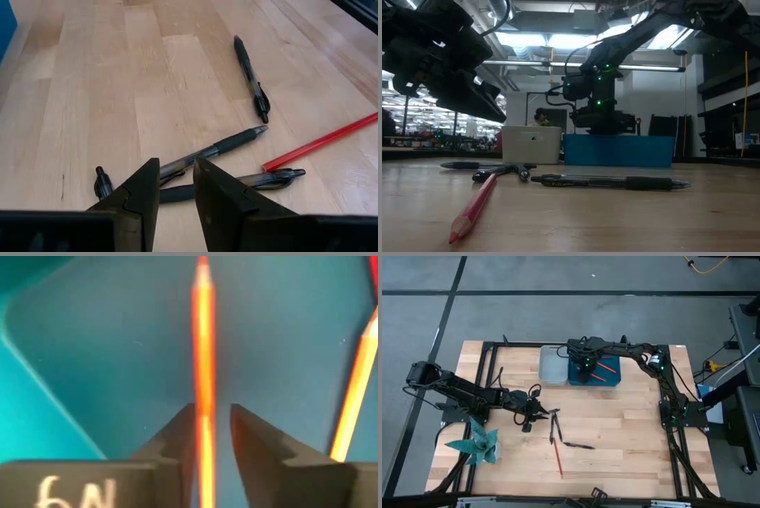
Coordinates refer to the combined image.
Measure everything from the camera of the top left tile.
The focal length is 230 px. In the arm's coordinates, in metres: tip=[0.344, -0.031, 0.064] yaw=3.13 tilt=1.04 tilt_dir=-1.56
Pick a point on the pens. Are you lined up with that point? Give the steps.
Pens: at (211, 151)
Going straight down, the gripper lands at: (174, 216)
Error right in the image ~ 0.033 m
Error up in the image ~ 0.050 m
Image right, in the arm's axes = (cos(yaw), sin(yaw)) = (cos(3.13), sin(3.13)) = (-1.000, 0.012)
Image up, in the arm's axes = (-sin(yaw), cos(yaw)) = (-0.012, -1.000)
Move = error right * image right + error up * image up = 0.033 * (-1.000, 0.012) + 0.050 * (-0.012, -1.000) = (-0.034, -0.050) m
Goal = tip + move = (0.344, -0.031) + (-0.034, -0.050) = (0.310, -0.081) m
Distance to move = sqrt((-0.034)**2 + (-0.050)**2) = 0.060 m
Lined up (within 0.02 m)? 0.060 >= 0.02, so no
